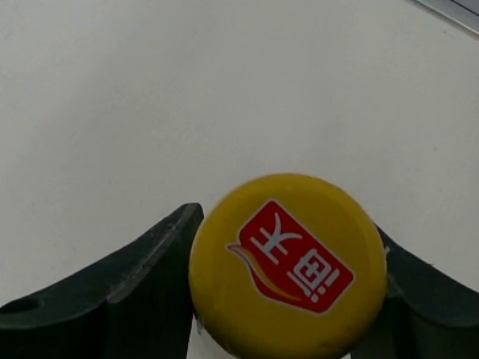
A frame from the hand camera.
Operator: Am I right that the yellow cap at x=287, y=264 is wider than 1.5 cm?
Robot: Yes.
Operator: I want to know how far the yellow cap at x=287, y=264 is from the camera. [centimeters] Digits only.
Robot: 8.2
